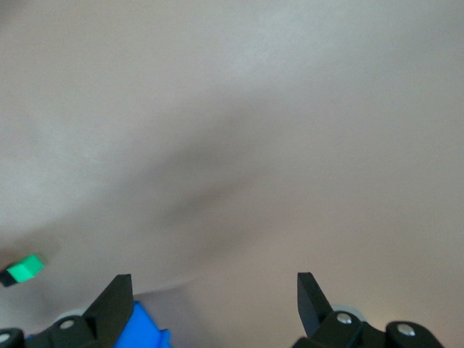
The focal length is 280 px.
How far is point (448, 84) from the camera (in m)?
0.461
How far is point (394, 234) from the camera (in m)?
0.554
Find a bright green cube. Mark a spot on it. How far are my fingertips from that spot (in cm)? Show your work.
Where the fingertips would meet: at (215, 277), depth ≈ 16.4 cm
Bright green cube: at (26, 268), depth ≈ 56.1 cm
Ahead = object depth − fingertip depth = 56.1 − 16.4 = 39.7 cm
Right of the fingertips ≈ -40.8 cm
Down from the fingertips ≈ 12.9 cm
Distance = √(ahead² + right² + down²) = √(39.7² + (-40.8)² + 12.9²) = 58.4 cm
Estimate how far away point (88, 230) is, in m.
0.576
